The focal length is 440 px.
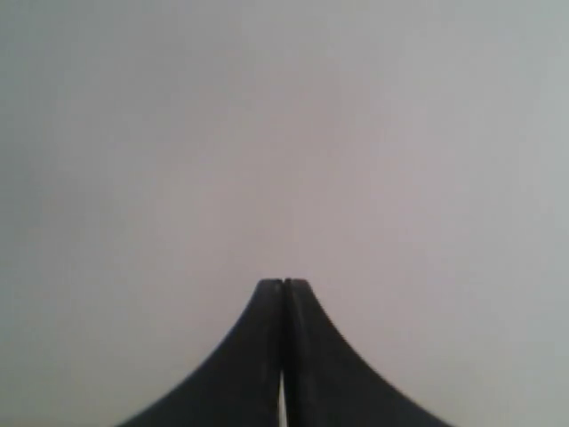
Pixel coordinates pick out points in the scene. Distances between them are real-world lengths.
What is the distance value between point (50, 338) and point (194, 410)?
0.625 metres

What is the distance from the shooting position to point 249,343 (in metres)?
0.082

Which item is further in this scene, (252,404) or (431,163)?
(431,163)

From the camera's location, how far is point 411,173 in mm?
608

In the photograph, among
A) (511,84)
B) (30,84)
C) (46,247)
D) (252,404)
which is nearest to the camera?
(252,404)

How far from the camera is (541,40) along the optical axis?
1.950 feet

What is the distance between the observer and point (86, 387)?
61.1cm

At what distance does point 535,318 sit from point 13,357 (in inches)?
29.99

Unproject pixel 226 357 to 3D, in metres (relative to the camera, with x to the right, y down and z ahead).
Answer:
(-0.010, 0.029, 0.078)

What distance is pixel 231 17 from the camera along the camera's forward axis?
53.0 cm

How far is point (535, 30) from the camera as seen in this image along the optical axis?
59.0 centimetres

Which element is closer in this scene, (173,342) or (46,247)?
(46,247)

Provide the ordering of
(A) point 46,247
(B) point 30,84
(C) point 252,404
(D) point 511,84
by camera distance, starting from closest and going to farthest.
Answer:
(C) point 252,404
(B) point 30,84
(A) point 46,247
(D) point 511,84

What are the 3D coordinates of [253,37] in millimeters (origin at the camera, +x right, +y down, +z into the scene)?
(-35, -191, 540)

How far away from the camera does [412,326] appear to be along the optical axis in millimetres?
664

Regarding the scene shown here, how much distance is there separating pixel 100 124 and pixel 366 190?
1.163ft

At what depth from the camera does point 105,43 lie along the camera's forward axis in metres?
0.520

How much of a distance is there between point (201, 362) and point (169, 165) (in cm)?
27.9

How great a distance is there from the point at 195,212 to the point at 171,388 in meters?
0.254

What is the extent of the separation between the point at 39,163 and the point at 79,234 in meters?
0.099

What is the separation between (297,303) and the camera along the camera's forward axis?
99 millimetres

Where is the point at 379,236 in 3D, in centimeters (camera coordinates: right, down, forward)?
(13.7, 6.1, 62.2)
